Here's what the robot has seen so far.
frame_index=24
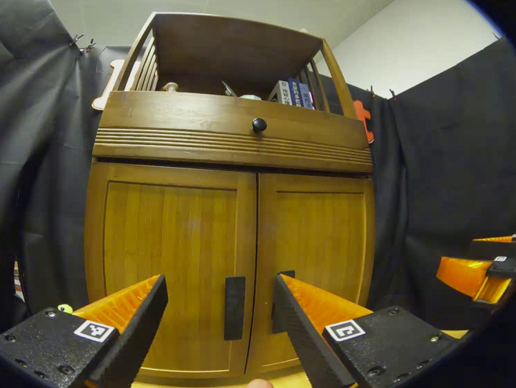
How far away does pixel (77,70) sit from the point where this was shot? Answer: 53.5 cm
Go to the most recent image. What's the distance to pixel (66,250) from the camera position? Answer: 50.2 cm
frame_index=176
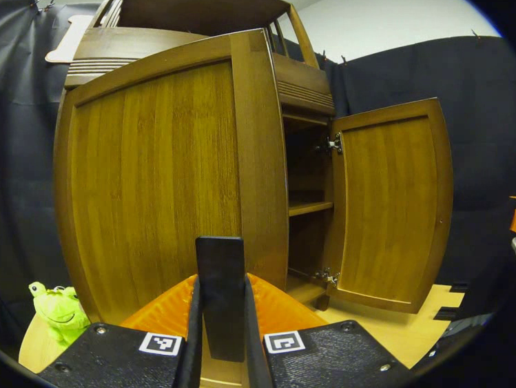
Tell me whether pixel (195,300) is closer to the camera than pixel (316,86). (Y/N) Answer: Y
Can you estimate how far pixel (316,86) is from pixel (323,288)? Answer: 58.4 cm
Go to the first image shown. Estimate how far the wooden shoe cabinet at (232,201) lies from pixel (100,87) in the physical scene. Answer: 76.7 cm
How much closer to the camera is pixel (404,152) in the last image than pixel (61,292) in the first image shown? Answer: 12.1 cm
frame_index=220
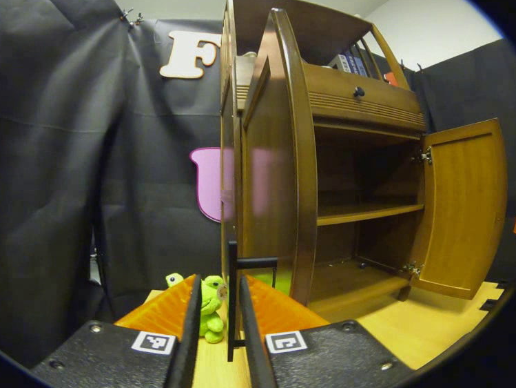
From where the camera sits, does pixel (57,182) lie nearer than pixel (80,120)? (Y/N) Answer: Y
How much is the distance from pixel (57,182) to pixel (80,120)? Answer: 19.2 cm
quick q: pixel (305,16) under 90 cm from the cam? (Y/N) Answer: Y
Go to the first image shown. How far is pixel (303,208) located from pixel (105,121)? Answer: 36.4 cm
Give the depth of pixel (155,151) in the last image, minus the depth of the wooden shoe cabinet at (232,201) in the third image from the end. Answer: 33.6 cm
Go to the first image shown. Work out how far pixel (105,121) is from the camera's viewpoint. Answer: 27.2 cm
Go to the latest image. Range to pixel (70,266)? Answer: 34.9 cm
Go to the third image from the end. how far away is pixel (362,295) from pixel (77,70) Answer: 125.6 cm
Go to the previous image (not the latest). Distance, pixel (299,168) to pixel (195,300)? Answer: 52.3 cm
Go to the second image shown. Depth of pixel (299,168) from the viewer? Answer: 58.5 cm
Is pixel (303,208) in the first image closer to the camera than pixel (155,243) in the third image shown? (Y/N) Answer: Y
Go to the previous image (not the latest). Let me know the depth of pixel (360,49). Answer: 98.3 cm
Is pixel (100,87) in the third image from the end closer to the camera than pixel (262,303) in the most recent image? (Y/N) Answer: N
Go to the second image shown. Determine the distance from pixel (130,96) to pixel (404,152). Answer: 42.9 cm
